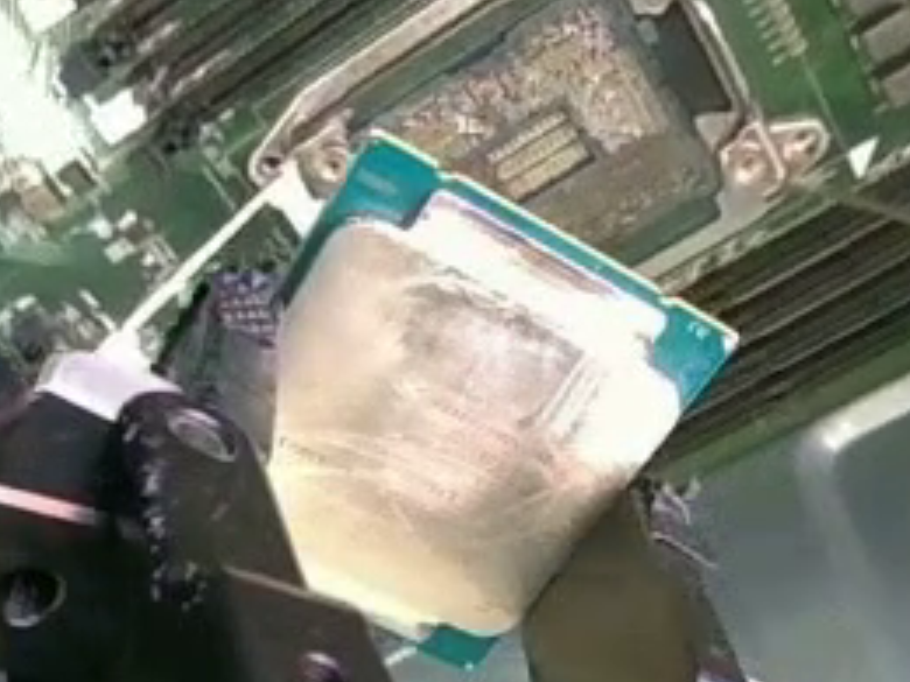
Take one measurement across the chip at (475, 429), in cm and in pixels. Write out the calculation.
True span ≈ 4.1 cm
Edge pixels: (277, 317), (602, 502)
Span in pixels = √((602 − 277)² + (502 − 317)²) = 374 px
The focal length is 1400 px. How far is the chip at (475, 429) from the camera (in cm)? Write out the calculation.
Depth = focal length × true span / span in pixels = 1400 × 4.1 / 374 = 15.3 cm
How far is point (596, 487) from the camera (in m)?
0.150
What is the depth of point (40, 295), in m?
0.305
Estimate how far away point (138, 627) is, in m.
0.100
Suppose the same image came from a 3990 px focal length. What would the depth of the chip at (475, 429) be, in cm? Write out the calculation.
Depth = focal length × true span / span in pixels = 3990 × 4.1 / 374 = 43.7 cm
